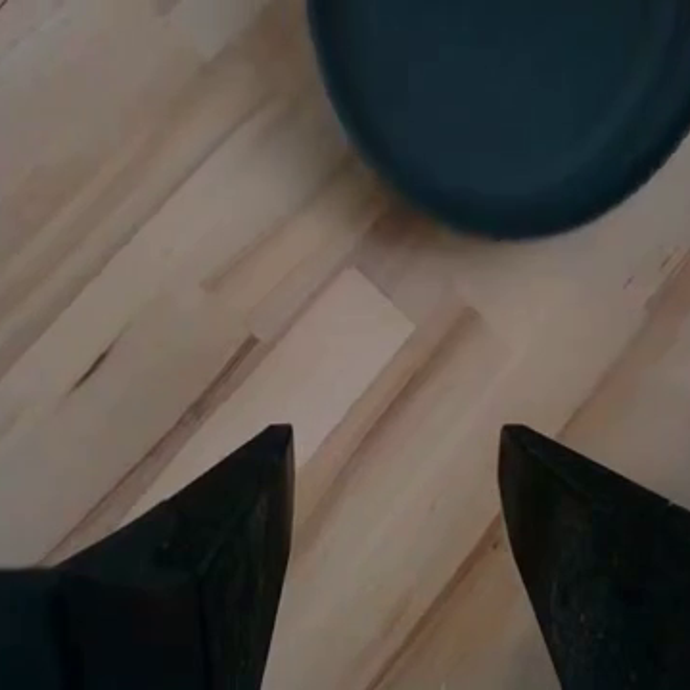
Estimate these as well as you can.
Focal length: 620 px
the black plate at column 520, row 104 left-right relation to gripper = right
the black plate at column 520, row 104 vertical offset from gripper line, tool frame = up 6.4 centimeters
forward distance from the fingertips along the gripper's axis to the black plate at column 520, row 104 = 18.7 centimeters
